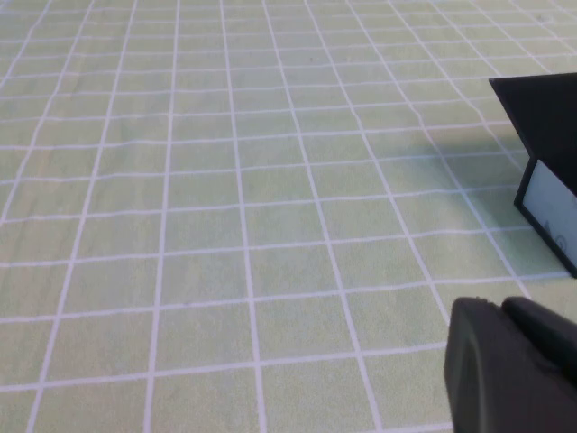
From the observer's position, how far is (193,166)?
37.9 cm

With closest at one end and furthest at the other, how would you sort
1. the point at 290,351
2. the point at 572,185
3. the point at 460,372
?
the point at 460,372 → the point at 290,351 → the point at 572,185

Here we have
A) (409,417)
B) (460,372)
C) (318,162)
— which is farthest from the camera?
(318,162)

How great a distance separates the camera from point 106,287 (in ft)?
0.95

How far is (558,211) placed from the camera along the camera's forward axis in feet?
1.00

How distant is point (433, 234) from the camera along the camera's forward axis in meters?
0.32

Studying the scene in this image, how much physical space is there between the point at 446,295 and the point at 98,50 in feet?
1.37

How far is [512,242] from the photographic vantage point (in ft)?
1.04

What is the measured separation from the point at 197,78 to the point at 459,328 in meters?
0.43

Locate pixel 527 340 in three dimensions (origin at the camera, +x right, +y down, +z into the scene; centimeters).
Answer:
(4.1, 2.0, 9.3)

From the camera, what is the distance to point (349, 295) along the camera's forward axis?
0.28 meters

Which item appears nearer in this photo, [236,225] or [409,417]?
[409,417]

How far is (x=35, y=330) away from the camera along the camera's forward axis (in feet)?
0.88

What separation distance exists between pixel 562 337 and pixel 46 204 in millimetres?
323

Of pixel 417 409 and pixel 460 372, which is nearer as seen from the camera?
pixel 460 372

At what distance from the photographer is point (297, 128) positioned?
41.8cm

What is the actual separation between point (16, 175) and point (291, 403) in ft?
0.83

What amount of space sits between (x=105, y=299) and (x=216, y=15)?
420mm

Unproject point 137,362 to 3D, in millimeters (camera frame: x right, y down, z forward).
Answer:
(-69, 64, 254)

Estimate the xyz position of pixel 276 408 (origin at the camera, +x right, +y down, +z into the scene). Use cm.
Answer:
(-0.4, 7.9, 23.5)

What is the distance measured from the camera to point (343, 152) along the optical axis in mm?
390

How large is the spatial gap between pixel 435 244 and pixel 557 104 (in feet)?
0.40
